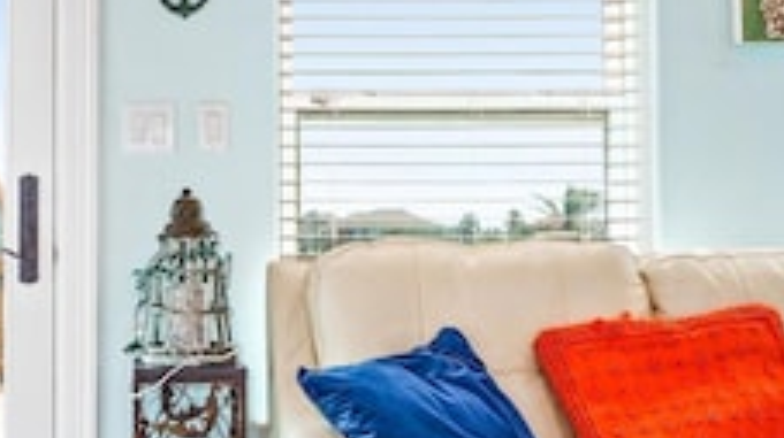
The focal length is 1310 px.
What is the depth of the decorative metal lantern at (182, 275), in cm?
290.4
